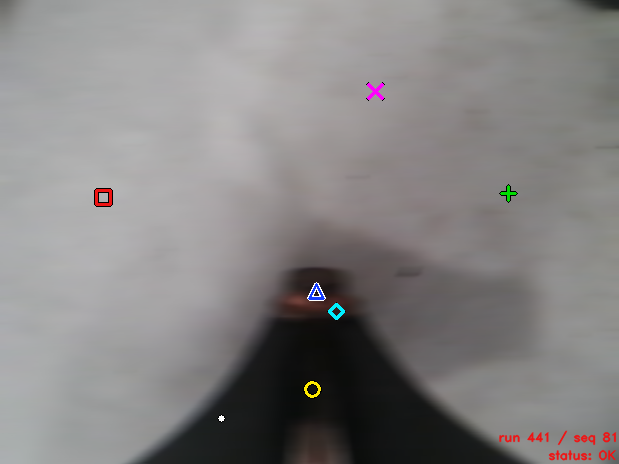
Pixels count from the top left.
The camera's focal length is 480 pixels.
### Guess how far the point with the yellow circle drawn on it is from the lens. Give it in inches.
4.2 inches

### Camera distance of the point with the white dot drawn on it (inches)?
2.8 inches

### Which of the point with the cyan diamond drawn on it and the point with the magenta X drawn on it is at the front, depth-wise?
the point with the cyan diamond drawn on it

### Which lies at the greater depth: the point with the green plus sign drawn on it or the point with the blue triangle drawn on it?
the point with the green plus sign drawn on it

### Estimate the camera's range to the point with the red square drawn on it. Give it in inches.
5.1 inches

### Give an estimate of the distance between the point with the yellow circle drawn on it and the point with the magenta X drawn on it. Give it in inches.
3.1 inches

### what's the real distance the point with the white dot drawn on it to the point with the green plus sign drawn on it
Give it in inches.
3.9 inches

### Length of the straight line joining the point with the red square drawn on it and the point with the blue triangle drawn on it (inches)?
2.5 inches

